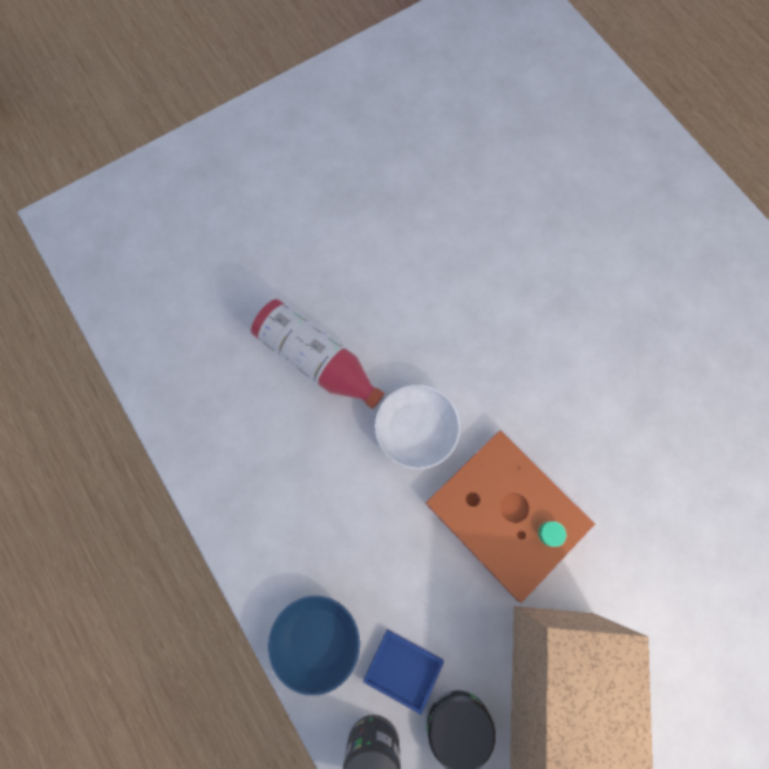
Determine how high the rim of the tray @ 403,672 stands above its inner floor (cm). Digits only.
1.2
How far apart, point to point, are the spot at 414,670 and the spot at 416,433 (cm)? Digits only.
31.6
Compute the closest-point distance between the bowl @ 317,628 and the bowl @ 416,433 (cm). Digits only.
19.5
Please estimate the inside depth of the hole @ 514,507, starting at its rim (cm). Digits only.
1.6
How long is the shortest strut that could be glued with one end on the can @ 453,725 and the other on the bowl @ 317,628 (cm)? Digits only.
11.2
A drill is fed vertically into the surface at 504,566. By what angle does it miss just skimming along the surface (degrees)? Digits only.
90
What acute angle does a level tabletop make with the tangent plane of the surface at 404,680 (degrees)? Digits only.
0
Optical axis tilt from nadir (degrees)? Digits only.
14
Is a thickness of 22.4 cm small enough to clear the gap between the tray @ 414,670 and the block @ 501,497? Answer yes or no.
No.
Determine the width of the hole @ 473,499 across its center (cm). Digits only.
2.0
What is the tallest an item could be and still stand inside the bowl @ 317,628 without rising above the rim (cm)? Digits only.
3.7
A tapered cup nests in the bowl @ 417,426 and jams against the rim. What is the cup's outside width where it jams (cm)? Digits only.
11.4
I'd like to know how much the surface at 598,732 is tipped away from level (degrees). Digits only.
0
